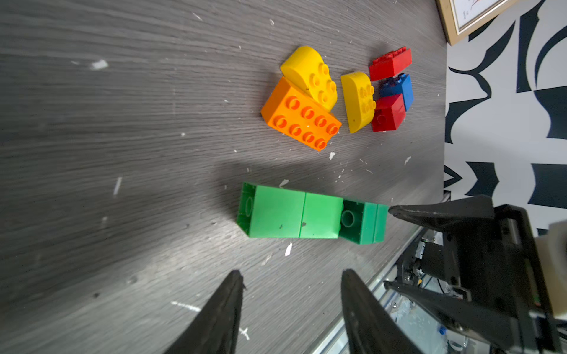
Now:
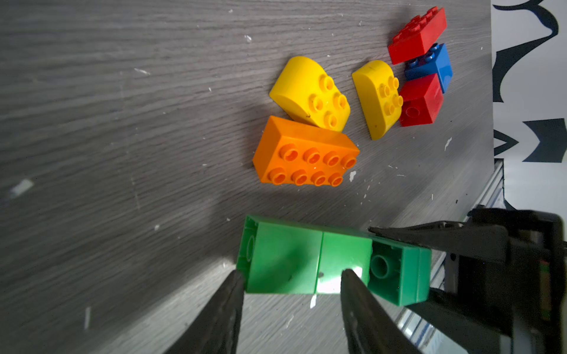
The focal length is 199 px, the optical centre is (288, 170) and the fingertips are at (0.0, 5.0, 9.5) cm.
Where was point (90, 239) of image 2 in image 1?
[135, 123]
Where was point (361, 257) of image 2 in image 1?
[335, 211]
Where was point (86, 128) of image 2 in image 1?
[152, 41]
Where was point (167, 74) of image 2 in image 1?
[213, 25]
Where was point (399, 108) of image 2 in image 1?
[372, 111]
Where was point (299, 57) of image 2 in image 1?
[306, 46]
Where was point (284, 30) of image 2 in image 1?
[297, 26]
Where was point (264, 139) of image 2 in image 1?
[274, 93]
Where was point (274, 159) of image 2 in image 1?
[281, 106]
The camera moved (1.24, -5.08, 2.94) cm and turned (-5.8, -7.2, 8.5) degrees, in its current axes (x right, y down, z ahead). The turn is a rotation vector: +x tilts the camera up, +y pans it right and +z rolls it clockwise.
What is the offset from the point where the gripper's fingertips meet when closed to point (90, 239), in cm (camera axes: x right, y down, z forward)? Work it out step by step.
Match in image 1: (135, 123)
Lens distortion: small
Corrected for the turn = (135, 123) rotated by (5.8, 7.2, -8.5) degrees = (162, 126)
Parallax in y = 126 - 239 = -113 px
Pixels from centre = 126 - 170 = -44 px
Depth = (focal length · move down - pixels from centre · move ahead) / parallax = (199 · (-5.08) - (-44) · 2.94) / (-113) = (-1010.92 - (-129.36)) / (-113) = -881.56 / (-113) = 7.8 cm
Right of the camera ≈ -7.8 cm
Down from the camera ≈ 2.5 cm
From the fingertips = (right, down, depth) - fingertips = (-7.8, 2.5, 7.8) - (0.0, 5.0, 9.5) = (-7.8, -2.5, -1.7) cm
Between the fingers? no
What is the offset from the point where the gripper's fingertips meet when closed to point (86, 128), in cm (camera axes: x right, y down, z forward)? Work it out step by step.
Match in image 1: (152, 41)
Lens distortion: small, but non-square pixels can throw off triangulation
Depth ≈ 8.2 cm
Right of the camera ≈ -8.4 cm
Down from the camera ≈ -1.6 cm
From the fingertips = (right, down, depth) - fingertips = (-8.4, -1.6, 8.2) - (0.0, 5.0, 9.5) = (-8.4, -6.6, -1.3) cm
Between the fingers? no
